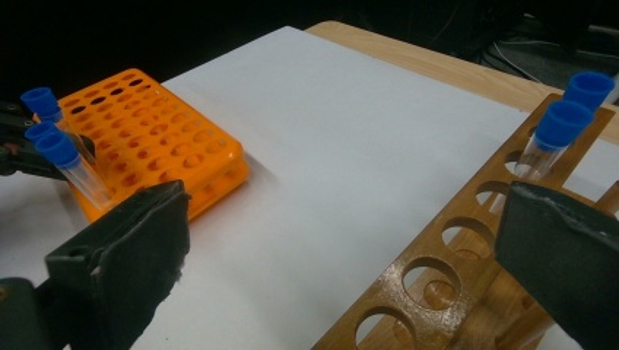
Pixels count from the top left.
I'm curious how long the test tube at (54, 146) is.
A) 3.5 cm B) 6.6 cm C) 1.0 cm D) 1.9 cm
B
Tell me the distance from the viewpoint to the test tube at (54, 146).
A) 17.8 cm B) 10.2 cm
A
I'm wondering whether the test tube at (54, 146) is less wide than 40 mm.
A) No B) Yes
B
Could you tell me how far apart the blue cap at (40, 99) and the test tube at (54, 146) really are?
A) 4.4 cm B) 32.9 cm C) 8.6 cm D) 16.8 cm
A
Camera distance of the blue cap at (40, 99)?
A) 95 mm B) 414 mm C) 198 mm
C
